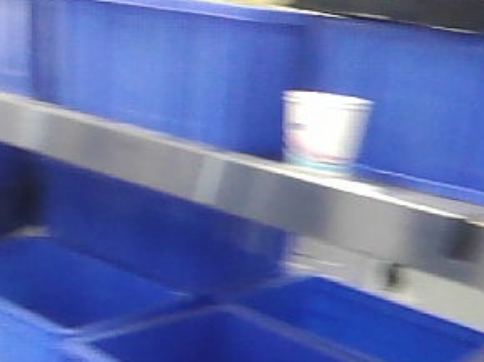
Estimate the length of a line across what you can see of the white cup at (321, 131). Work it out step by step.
Physical size ~ 8.0 cm
Edge pixels: (314, 169), (330, 93)
Size in the image = sqrt((330 - 314)**2 + (169 - 93)**2) = 78 px
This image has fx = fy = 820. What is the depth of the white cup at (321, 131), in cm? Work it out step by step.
Distance from the camera = focal length * physical size / size in the image = 820 * 8.0 / 78 = 84.1 cm
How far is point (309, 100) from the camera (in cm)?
87.1
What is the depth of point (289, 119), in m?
0.911
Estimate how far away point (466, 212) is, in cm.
77.0
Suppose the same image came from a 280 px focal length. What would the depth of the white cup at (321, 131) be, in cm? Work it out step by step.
Distance from the camera = focal length * physical size / size in the image = 280 * 8.0 / 78 = 28.7 cm
